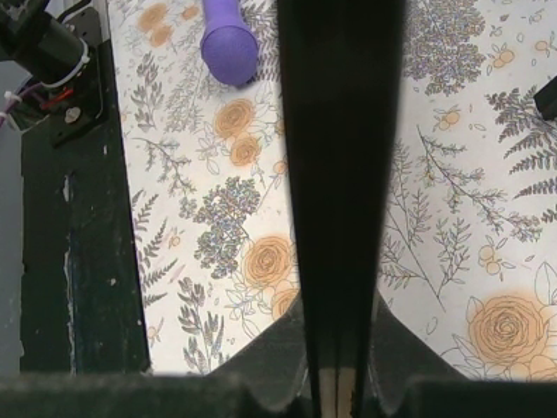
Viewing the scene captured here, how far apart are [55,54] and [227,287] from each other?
343 mm

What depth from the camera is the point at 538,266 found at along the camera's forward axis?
30.0cm

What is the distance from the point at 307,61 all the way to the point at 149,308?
40.9 centimetres

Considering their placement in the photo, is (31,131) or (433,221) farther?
(31,131)

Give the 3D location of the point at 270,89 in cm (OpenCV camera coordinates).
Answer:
(-0.6, -10.2, 47.7)

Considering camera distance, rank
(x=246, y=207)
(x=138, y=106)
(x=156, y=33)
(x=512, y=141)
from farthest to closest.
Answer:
(x=156, y=33) > (x=138, y=106) > (x=246, y=207) > (x=512, y=141)

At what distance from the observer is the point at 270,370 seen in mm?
82

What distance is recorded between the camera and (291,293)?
37.6 centimetres

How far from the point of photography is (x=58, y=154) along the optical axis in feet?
1.931

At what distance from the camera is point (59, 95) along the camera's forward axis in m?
0.619

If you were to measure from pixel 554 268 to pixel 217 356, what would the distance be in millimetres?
225

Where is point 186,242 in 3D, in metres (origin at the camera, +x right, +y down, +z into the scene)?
(-0.071, 0.027, 0.444)

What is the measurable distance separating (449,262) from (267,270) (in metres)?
0.129

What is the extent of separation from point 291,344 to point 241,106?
0.408 metres

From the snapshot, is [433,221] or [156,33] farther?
[156,33]

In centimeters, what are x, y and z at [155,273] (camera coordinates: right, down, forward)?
(-9.5, 5.1, 44.5)

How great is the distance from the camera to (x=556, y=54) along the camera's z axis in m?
0.355

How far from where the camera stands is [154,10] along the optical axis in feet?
2.060

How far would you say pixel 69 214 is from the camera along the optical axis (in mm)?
534

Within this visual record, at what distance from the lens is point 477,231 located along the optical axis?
32.8 cm

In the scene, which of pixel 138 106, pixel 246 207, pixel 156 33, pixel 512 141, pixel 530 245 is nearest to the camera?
pixel 530 245

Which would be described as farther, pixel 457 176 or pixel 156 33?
pixel 156 33

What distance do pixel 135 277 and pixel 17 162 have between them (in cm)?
25.3
